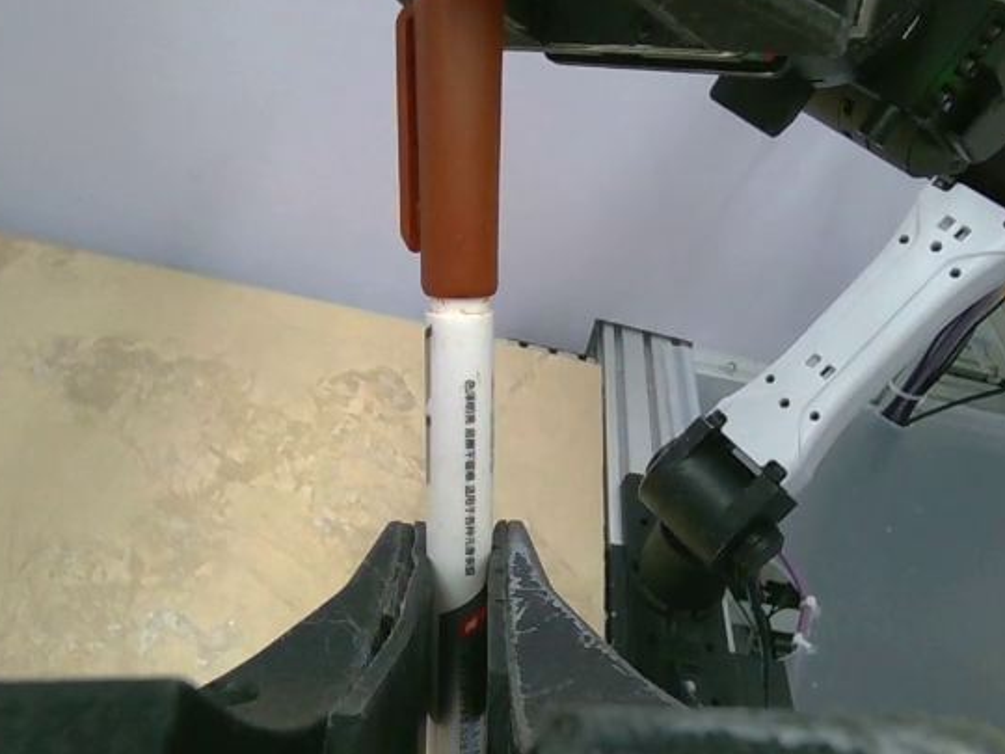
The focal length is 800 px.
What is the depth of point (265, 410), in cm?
63.2
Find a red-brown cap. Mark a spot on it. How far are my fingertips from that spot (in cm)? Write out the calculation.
Where the fingertips would meet: at (466, 536), depth ~ 14.8 cm
Red-brown cap: at (453, 17), depth ~ 10.1 cm
Forward = object depth - fingertip depth = 10.1 - 14.8 = -4.7 cm
Right of the fingertips ~ 0.1 cm
Down from the fingertips ~ -7.3 cm
Distance = sqrt(forward**2 + right**2 + down**2) = sqrt((-4.7)**2 + 0.1**2 + (-7.3)**2) = 8.7 cm
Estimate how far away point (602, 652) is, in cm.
8.9
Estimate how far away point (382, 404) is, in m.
0.665
